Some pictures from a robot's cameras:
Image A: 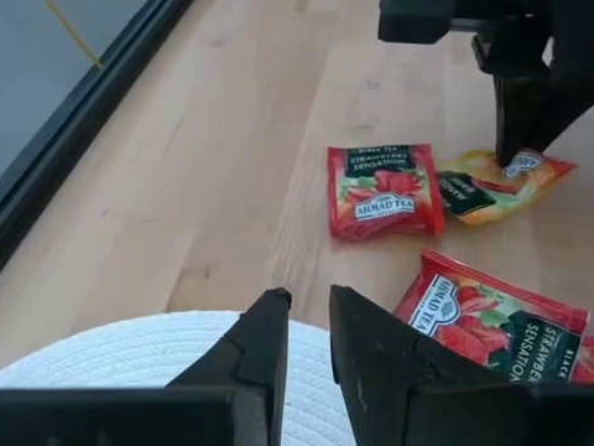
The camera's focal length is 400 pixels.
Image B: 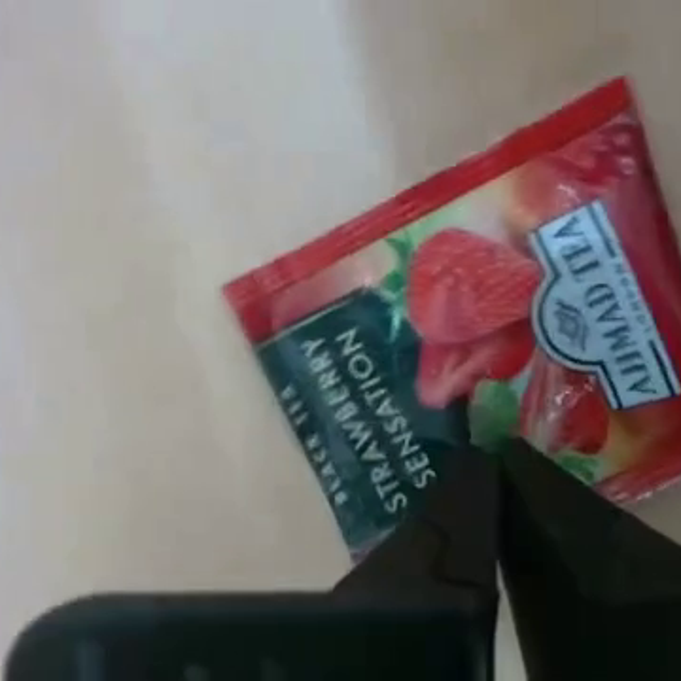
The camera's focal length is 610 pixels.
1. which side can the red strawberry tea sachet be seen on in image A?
Right.
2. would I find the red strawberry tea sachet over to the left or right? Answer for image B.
Right.
